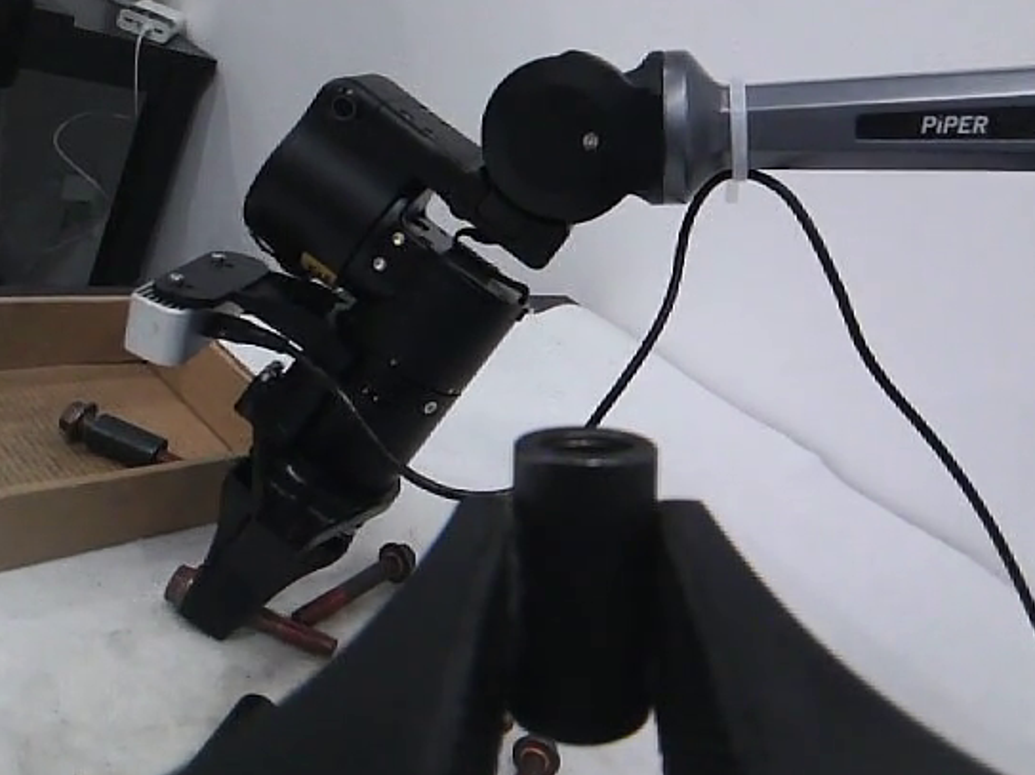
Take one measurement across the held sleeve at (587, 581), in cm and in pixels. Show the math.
Real size ≈ 3.4 cm
Edge pixels: (587, 429), (587, 745)
Size in pixels = 745 − 429 = 316 px
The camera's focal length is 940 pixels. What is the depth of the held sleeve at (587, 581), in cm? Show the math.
Distance = focal length × real size ÷ size in pixels = 940 × 3.4 ÷ 316 = 10.1 cm
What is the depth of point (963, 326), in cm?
74.4
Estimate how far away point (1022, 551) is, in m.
0.730
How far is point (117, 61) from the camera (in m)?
1.312
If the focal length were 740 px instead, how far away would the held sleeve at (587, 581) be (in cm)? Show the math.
Distance = focal length × real size ÷ size in pixels = 740 × 3.4 ÷ 316 = 8.0 cm
